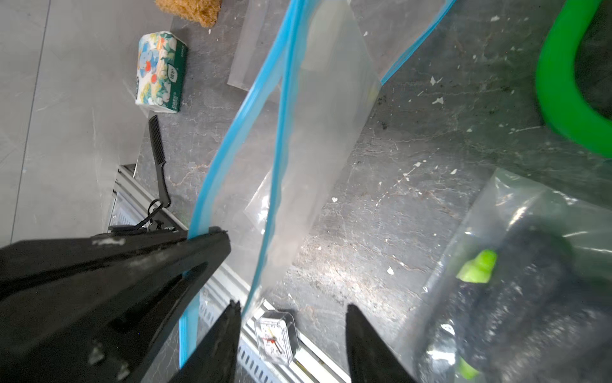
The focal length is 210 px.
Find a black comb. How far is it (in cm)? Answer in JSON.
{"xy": [154, 124], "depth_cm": 52.7}
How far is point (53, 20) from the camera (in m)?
0.418
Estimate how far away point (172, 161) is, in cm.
49.3
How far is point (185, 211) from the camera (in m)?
0.469
